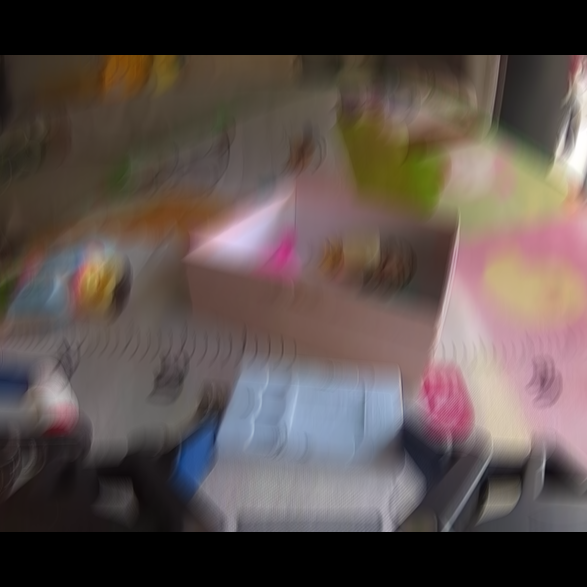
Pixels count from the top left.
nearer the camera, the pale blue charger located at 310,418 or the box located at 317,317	The pale blue charger.
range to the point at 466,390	0.25 m.
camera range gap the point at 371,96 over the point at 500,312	0.29 m.
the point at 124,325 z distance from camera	0.30 m.
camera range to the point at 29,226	0.97 m.
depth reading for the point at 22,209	0.95 m.
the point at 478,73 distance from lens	0.70 m.
